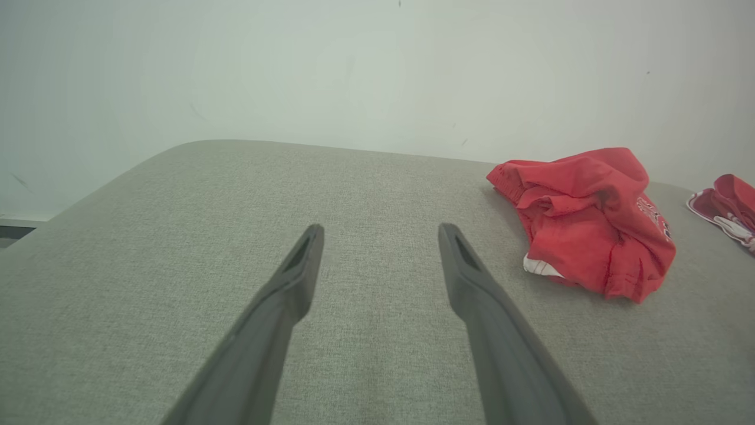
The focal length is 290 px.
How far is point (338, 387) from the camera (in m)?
0.186
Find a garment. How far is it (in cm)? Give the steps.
Location: (589, 230)
Edge pixels: (560, 159), (617, 297)
Apparent size = sqrt((617 - 560)**2 + (297 - 159)**2) = 149 px
Actual size ~ 13.8 cm
Depth = focal length * actual size / apparent size = 290 * 13.8 / 149 = 26.9 cm
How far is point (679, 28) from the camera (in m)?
0.542
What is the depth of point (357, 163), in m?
0.443
